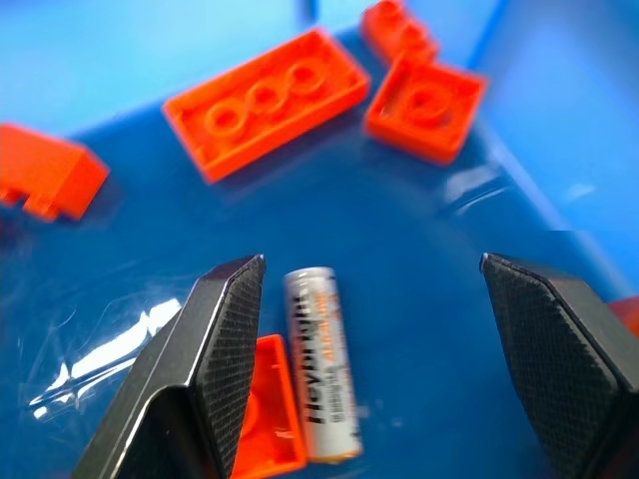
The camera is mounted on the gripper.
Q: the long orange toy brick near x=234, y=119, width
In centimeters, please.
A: ~3.3 centimeters
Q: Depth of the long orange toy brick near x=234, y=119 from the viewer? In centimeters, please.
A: ~14.6 centimeters
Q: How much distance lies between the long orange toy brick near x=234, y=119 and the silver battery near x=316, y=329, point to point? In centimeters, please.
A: ~8.3 centimeters
